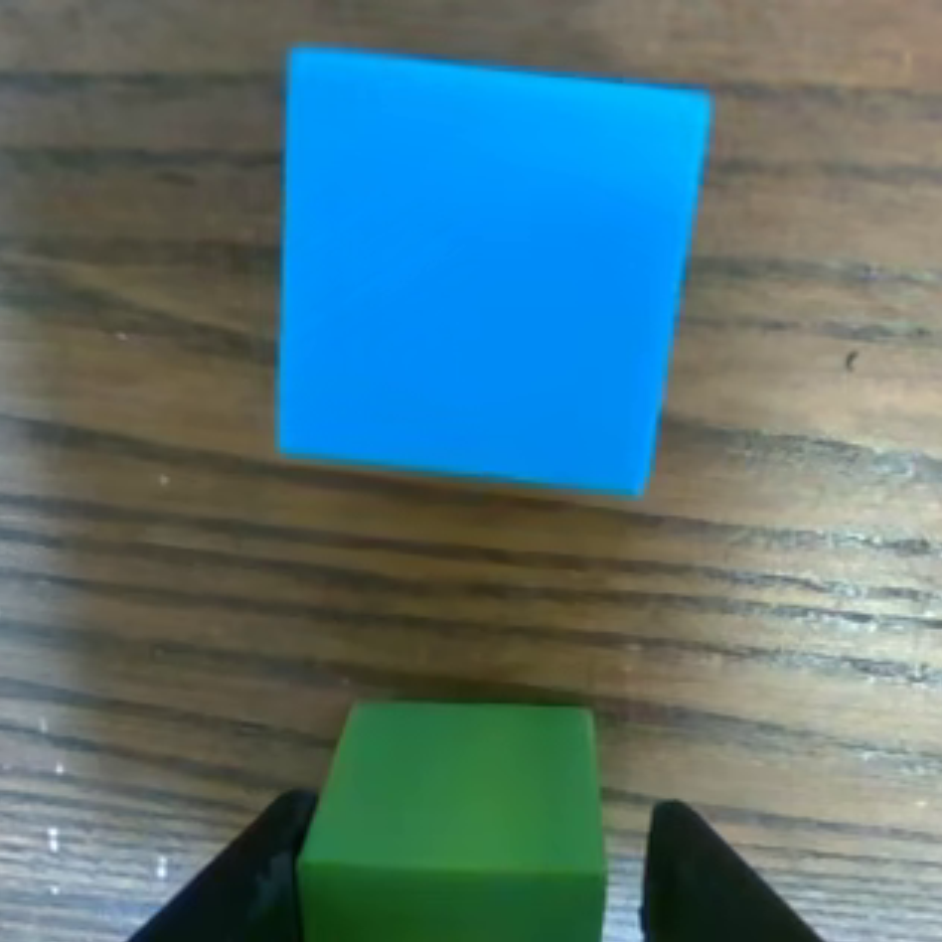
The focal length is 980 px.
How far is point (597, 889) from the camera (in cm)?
7.9
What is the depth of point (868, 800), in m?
0.11
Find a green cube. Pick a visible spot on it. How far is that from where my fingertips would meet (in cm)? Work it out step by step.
Where the fingertips would meet: pixel (481, 847), depth: about 9.9 cm
Green cube: pixel (454, 868), depth: about 7.8 cm
Forward = object depth - fingertip depth = 7.8 - 9.9 = -2.1 cm
Right of the fingertips: about -0.2 cm
Down from the fingertips: about -0.5 cm
Total distance = sqrt(forward^2 + right^2 + down^2) = sqrt((-2.1)^2 + (-0.2)^2 + (-0.5)^2) = 2.2 cm
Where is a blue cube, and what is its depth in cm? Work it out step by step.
Location: (493, 183)
Opposite edges: (455, 472), (502, 69)
Span in pixels = sqrt((502 - 455)^2 + (472 - 69)^2) = 406 px
Physical span: about 2.6 cm
Depth = focal length * physical span / span in pixels = 980 * 2.6 / 406 = 6.3 cm
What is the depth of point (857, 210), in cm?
8.5
